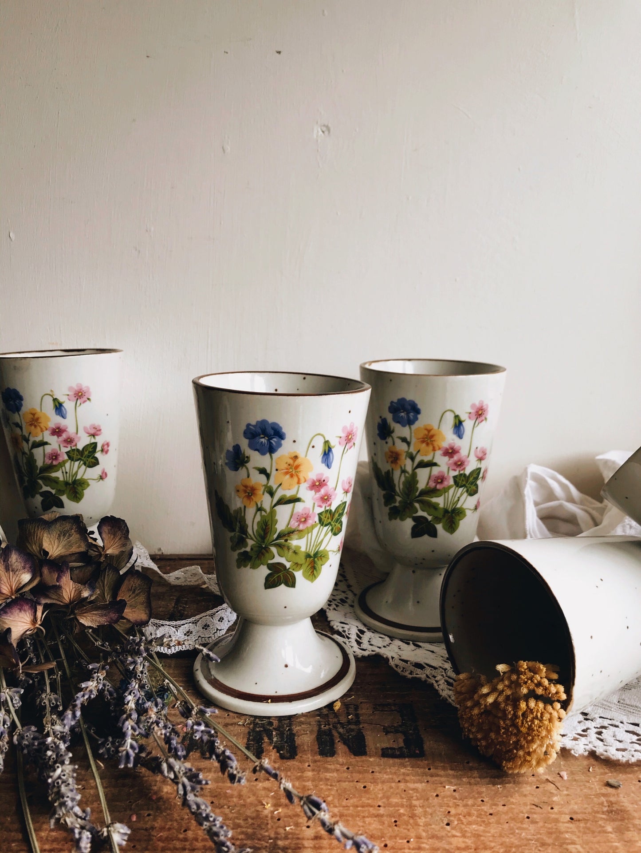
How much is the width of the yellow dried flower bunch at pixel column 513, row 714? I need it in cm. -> 4.4 cm
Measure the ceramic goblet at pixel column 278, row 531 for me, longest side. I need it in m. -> 0.146 m
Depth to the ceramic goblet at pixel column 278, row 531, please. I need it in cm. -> 38.2 cm
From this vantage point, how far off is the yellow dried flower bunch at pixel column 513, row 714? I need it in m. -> 0.347 m
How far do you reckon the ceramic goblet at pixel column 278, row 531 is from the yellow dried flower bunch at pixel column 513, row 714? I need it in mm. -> 117 mm
